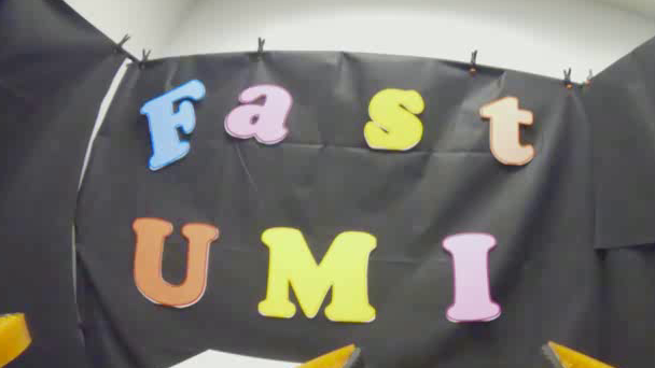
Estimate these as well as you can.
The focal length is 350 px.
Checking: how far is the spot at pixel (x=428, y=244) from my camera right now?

950 mm

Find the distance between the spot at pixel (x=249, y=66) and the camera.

1201 mm

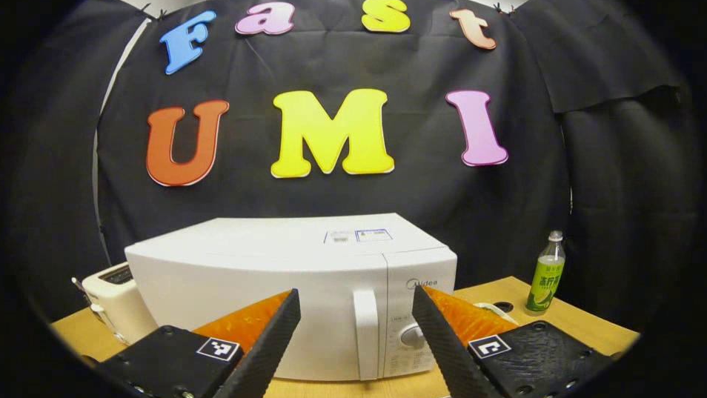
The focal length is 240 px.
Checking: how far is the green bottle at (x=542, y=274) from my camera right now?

314 mm

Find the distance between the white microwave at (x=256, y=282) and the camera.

196 mm

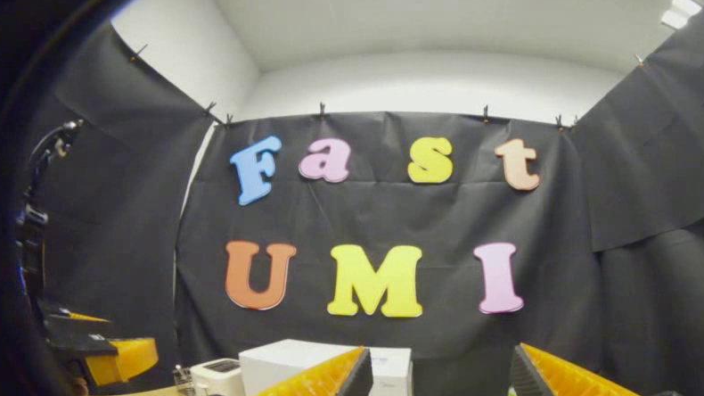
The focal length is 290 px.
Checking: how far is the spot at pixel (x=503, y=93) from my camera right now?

1631 mm

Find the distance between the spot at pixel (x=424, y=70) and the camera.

1899 mm

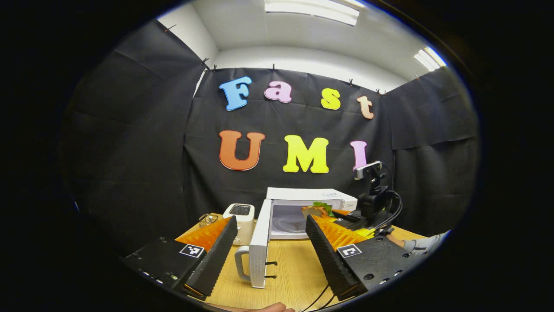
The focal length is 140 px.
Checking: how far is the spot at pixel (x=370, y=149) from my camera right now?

971 mm

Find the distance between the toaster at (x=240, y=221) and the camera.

440 mm

